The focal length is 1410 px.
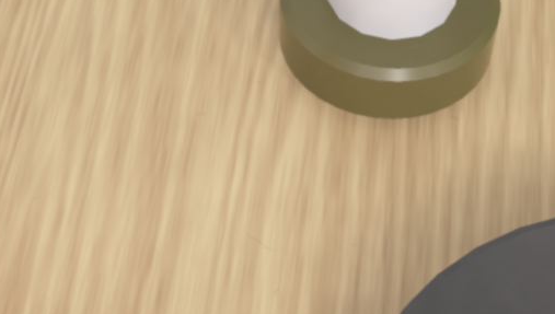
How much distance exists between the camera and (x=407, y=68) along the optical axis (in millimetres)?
630

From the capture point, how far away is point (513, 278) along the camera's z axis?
22.45 inches

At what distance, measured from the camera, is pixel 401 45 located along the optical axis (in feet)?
2.094

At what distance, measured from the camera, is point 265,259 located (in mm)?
609

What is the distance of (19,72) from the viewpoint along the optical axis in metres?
0.671

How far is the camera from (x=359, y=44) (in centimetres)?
63.8

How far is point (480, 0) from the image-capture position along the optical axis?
25.82 inches

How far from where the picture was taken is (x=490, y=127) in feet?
2.149

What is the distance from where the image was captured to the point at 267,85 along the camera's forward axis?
2.193 feet
